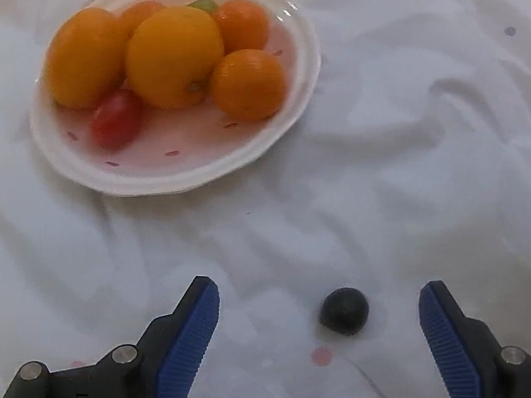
> Using the small dark round fruit near (345, 308) as the anchor, say whether the red tomato near (114, 123) is right or left of it in the image.
left
> Looking at this image, is the small dark round fruit near (345, 308) too wide for a gripper whose fingers open to 3.6 cm? (Y/N)
N
> The pink strawberry-patterned plate near (180, 148) won't move. To reach it, does the small dark round fruit near (345, 308) go up or down in the image?
up
> For the small dark round fruit near (345, 308), the stationary target, which direction must the pink strawberry-patterned plate near (180, 148) be moved horizontally in the image?
right
